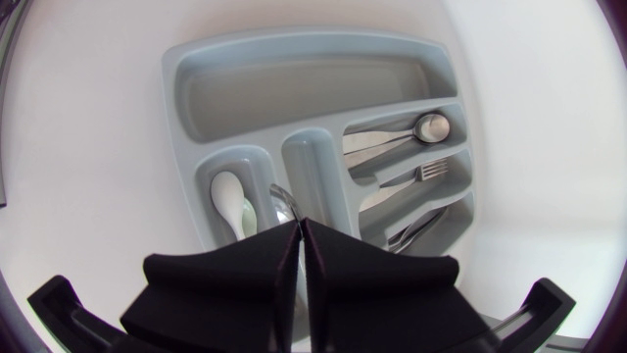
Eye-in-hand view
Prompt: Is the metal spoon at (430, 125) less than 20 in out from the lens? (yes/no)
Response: Yes

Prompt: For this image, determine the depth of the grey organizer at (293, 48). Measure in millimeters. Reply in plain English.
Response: Seen from the camera, the grey organizer at (293, 48) lies at a depth of 185 mm.

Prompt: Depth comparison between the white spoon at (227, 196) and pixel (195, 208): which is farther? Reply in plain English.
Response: Of the two, the white spoon at (227, 196) and pixel (195, 208), the farther is the white spoon at (227, 196).

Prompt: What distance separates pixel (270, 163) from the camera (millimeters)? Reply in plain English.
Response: Pixel (270, 163) is at a depth of 160 mm.

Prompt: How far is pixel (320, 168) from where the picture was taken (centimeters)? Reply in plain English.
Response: The estimated depth of pixel (320, 168) from the camera is 19.1 cm.

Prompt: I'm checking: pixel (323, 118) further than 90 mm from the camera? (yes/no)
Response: Yes

